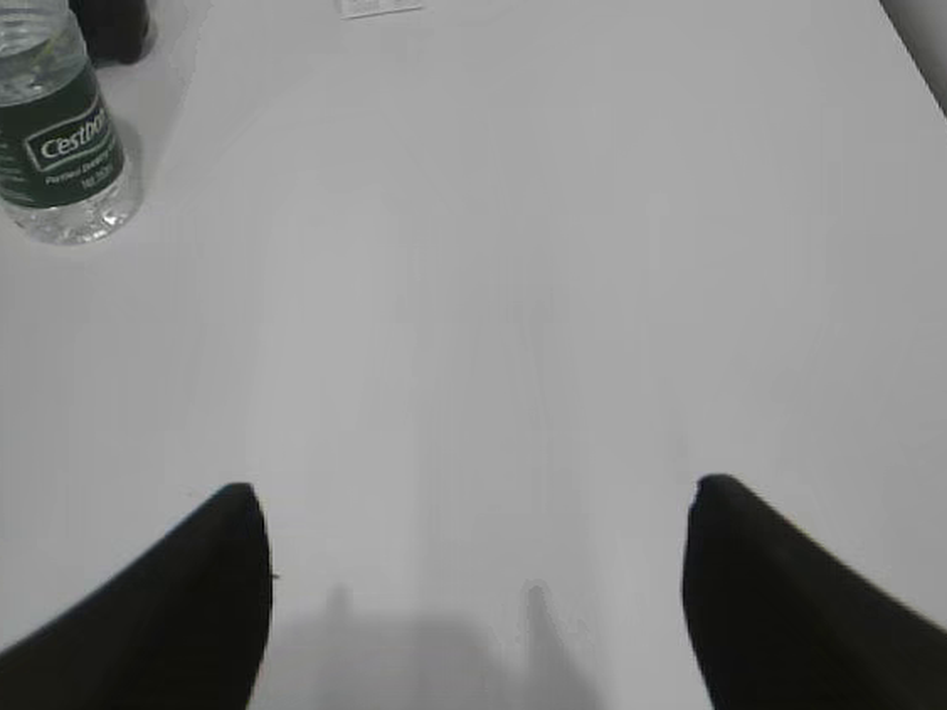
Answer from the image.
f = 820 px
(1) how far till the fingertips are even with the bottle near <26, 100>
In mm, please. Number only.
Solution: 237
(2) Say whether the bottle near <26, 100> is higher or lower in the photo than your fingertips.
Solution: higher
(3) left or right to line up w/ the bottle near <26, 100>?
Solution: left
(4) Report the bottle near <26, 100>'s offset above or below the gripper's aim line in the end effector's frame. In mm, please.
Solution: 37 up
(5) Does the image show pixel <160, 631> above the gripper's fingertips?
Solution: no
